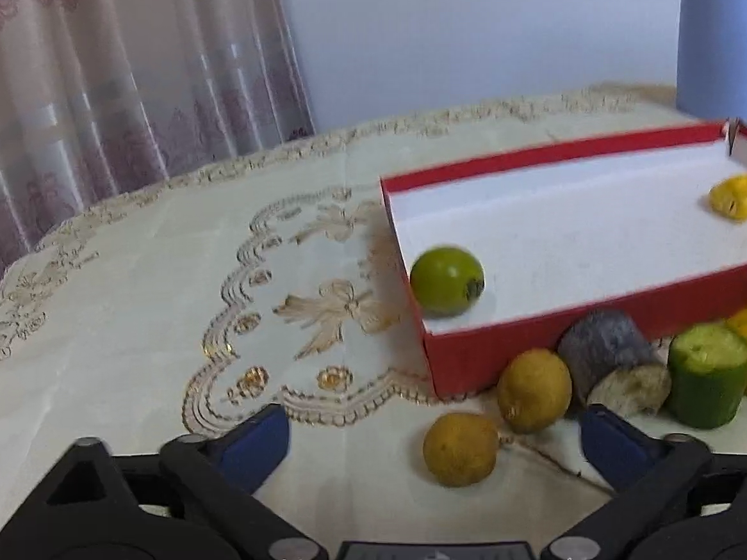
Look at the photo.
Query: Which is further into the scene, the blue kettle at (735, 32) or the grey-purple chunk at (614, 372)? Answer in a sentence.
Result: Between the blue kettle at (735, 32) and the grey-purple chunk at (614, 372), the greater distance from the camera belongs to the blue kettle.
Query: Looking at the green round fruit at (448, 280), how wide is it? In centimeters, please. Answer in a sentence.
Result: For the green round fruit at (448, 280), the width is 3.6 centimeters.
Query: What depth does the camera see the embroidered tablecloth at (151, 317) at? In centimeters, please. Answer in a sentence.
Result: In camera coordinates, the embroidered tablecloth at (151, 317) has a depth of 29.3 centimeters.
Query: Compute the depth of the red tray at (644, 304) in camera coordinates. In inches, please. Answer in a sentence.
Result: In this image, the depth of the red tray at (644, 304) is roughly 7.4 inches.
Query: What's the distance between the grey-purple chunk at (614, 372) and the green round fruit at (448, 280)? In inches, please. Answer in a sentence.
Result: The distance of the grey-purple chunk at (614, 372) from the green round fruit at (448, 280) is about 3.8 inches.
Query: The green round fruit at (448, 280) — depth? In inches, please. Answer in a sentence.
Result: From where the picture was taken, the green round fruit at (448, 280) is about 9.1 inches away.
